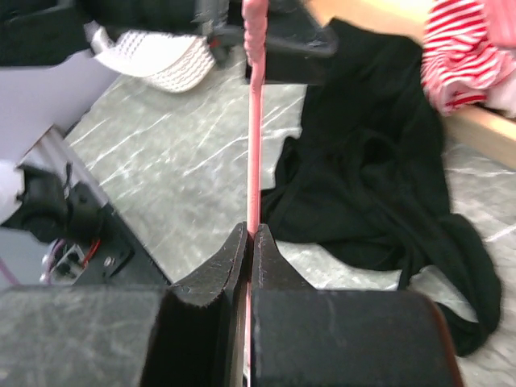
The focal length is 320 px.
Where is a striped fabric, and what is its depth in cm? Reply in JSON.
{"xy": [463, 64], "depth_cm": 31.2}
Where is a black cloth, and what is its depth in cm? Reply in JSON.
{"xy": [360, 189], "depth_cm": 33.9}
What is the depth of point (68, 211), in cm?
45.2
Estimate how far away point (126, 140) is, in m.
0.579
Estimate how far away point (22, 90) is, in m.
0.604
